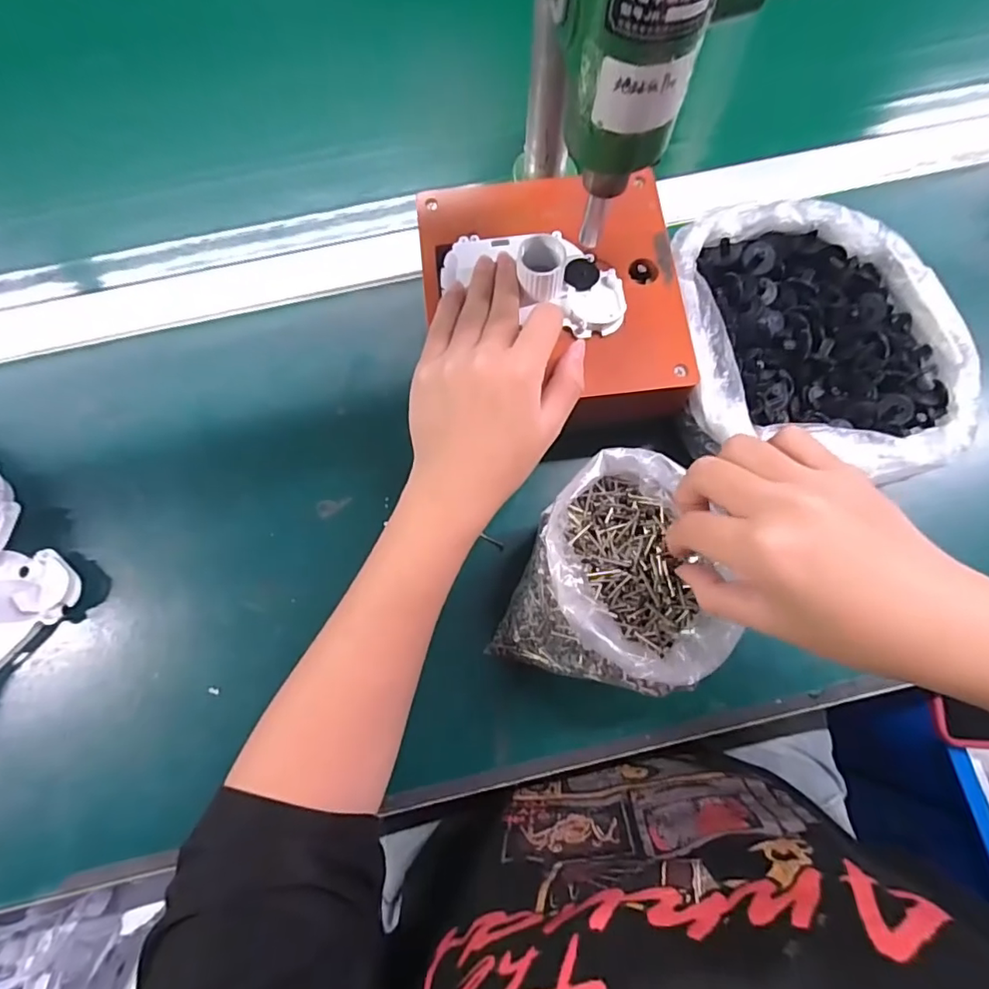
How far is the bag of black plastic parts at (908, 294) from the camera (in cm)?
35.4
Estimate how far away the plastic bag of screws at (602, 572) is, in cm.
30.2
